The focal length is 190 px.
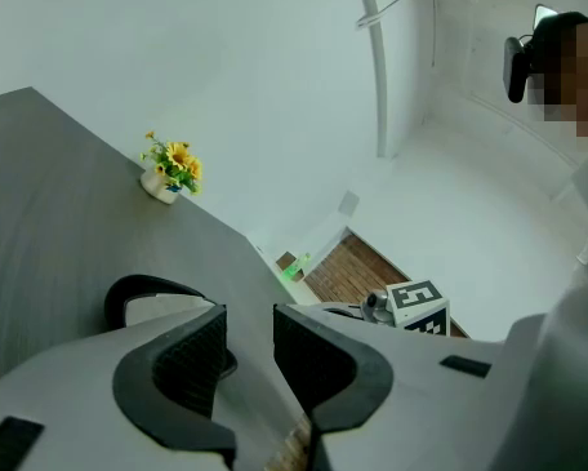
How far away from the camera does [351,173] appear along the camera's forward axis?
1.603m

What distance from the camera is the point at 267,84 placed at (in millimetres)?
631

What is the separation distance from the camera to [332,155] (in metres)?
1.248

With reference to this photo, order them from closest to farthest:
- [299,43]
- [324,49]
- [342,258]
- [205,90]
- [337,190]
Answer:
[205,90], [299,43], [324,49], [337,190], [342,258]

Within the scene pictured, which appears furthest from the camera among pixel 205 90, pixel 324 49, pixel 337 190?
pixel 337 190

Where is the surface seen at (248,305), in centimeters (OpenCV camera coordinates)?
(-11.2, 18.2, 48.4)

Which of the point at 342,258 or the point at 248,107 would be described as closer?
the point at 248,107

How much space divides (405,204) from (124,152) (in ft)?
6.765

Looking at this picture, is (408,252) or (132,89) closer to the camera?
(132,89)

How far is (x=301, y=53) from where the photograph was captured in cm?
62.1

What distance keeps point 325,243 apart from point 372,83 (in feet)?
4.363

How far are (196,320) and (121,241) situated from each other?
275 mm

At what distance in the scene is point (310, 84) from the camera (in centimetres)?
76.0

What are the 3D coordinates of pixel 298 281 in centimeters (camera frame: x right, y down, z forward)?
(3.9, 35.2, 149.6)

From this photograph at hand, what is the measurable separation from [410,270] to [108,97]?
2.108 meters

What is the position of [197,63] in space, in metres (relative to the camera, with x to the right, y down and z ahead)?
(-0.273, -0.537, 0.419)

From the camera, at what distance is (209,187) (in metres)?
0.774

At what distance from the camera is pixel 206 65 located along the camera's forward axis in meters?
0.440

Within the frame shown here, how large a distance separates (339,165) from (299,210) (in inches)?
17.54

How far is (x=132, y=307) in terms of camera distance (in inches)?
5.97

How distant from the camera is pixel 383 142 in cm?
156.9

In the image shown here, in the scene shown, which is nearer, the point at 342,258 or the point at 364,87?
the point at 364,87

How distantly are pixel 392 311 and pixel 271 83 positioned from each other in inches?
32.55
